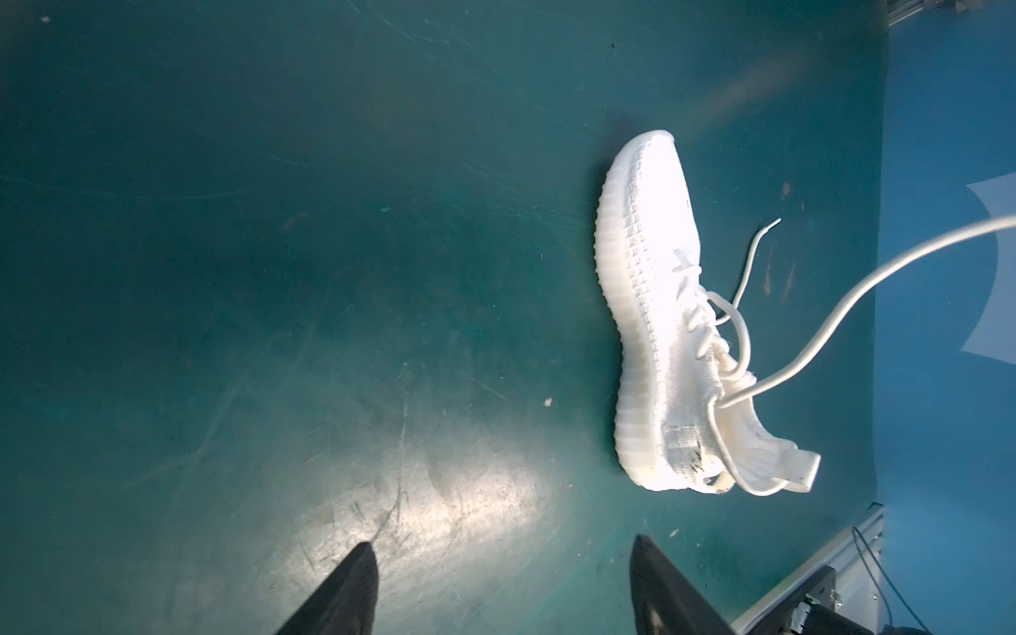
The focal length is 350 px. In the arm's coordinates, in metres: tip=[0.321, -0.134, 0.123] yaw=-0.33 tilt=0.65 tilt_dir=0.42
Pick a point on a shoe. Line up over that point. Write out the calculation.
Shoe: pixel (693, 440)
Where the gripper would land: (393, 439)
Error right in the image ≈ 0.171 m
Error up in the image ≈ -0.010 m
Image right, in the arm's axes = (cos(yaw), sin(yaw)) = (cos(-0.33), sin(-0.33)) = (0.946, -0.324)
Image up, in the arm's axes = (-sin(yaw), cos(yaw)) = (0.324, 0.946)
Move = error right × image right + error up × image up = 0.171 × (0.946, -0.324) + (-0.010) × (0.324, 0.946) = (0.159, -0.065) m
Goal = tip + move = (0.321, -0.134) + (0.159, -0.065) = (0.480, -0.199) m
Distance to move = √(0.159² + (-0.065)²) = 0.172 m
Lined up before the move (within 0.02 m)? 0.172 ≥ 0.02, so no
